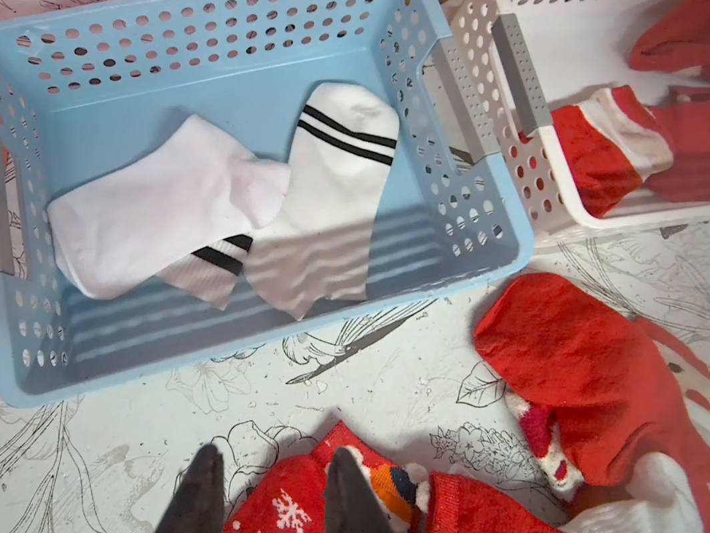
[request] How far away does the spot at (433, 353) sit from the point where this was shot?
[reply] Approx. 13.4 in
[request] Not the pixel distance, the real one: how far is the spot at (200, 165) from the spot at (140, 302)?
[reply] Approx. 3.9 in
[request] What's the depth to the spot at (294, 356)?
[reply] Approx. 12.4 in
